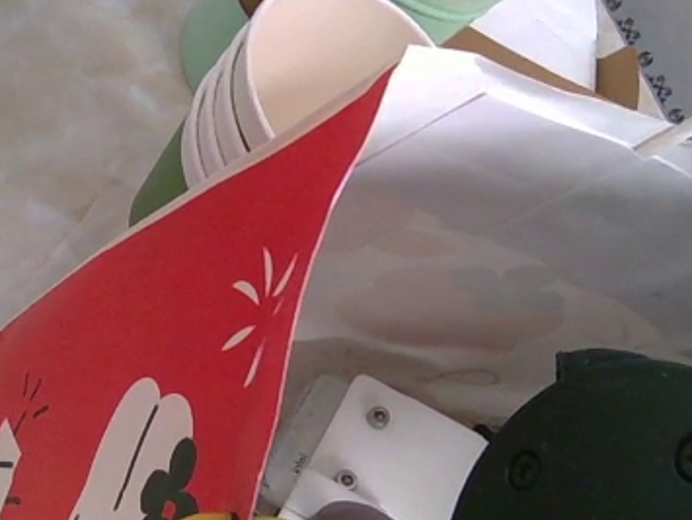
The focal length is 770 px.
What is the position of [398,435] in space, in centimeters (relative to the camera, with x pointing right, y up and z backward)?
(1.3, -4.5, -19.8)

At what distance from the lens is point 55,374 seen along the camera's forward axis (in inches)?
5.62

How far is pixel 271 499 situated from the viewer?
0.591 ft

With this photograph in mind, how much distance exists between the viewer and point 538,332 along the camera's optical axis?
0.199m

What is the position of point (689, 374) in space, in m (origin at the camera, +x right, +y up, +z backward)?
(0.044, -0.015, -0.107)

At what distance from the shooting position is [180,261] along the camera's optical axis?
12.2 centimetres

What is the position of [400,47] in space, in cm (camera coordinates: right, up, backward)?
(1.9, 7.7, -28.6)

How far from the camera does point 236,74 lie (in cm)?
24.1

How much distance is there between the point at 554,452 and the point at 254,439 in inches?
2.03

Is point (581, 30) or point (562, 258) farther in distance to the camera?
point (581, 30)

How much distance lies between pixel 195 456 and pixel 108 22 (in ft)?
1.135

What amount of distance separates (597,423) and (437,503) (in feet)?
0.285

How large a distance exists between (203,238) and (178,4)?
341mm

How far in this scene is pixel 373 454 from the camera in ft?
0.633

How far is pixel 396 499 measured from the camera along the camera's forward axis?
18.9cm

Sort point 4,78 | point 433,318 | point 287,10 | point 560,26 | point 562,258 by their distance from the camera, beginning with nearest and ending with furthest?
1. point 562,258
2. point 433,318
3. point 287,10
4. point 4,78
5. point 560,26

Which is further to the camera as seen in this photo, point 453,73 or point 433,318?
point 433,318

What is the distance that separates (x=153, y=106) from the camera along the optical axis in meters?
0.393

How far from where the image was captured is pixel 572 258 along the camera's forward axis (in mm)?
175

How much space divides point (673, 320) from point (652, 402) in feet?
0.289

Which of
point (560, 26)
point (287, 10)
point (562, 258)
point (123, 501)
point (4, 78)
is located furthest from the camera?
point (560, 26)

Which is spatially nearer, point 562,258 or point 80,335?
point 80,335

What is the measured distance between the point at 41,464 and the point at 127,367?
0.102ft
